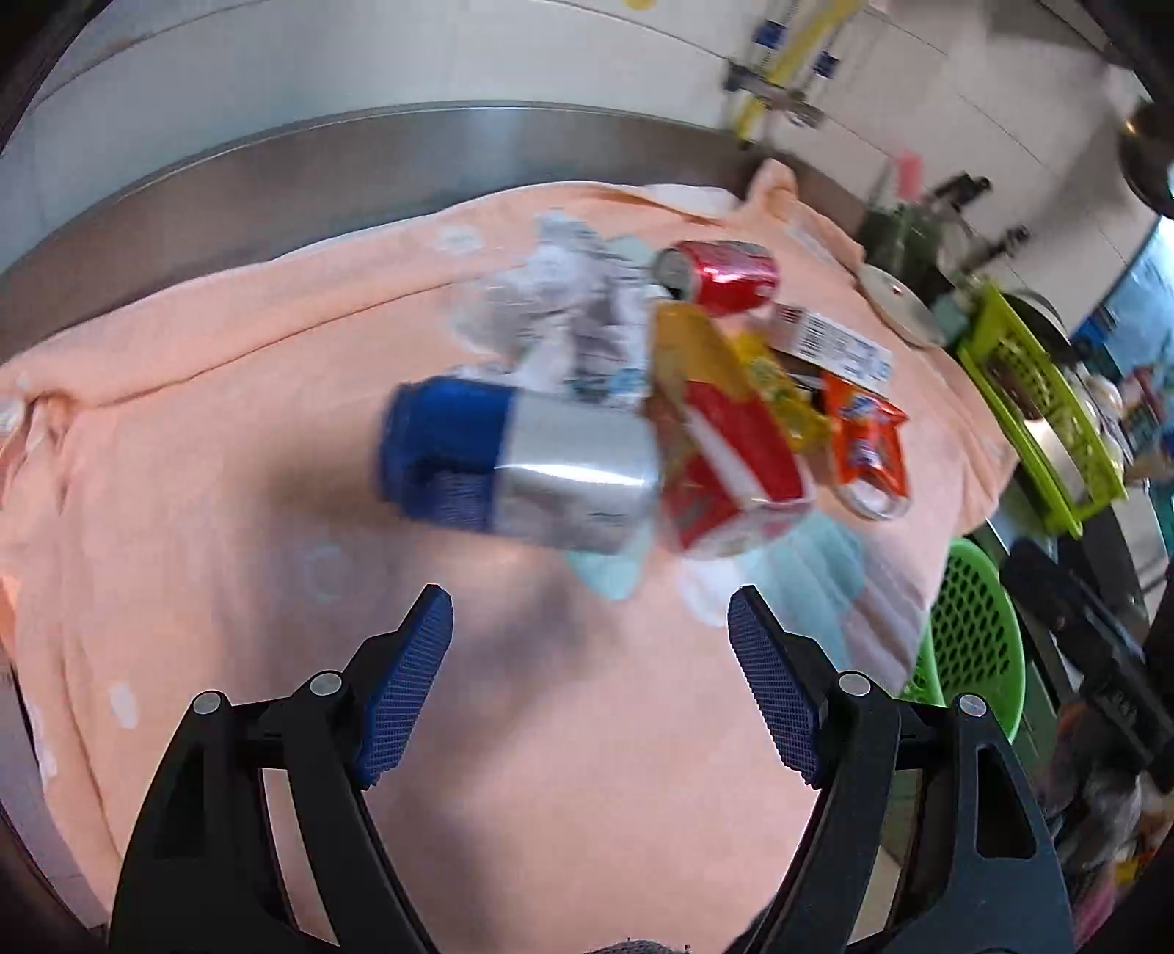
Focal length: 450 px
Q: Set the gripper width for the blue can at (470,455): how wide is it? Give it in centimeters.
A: Around 6.1 cm across.
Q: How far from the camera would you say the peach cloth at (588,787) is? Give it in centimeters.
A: About 16.1 cm from the camera.
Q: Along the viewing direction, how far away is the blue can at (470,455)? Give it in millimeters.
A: 167 mm from the camera.
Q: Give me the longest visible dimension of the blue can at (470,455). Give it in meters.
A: 0.113 m, roughly.
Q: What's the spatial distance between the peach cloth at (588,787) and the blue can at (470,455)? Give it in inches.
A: It comes to 5.9 in.
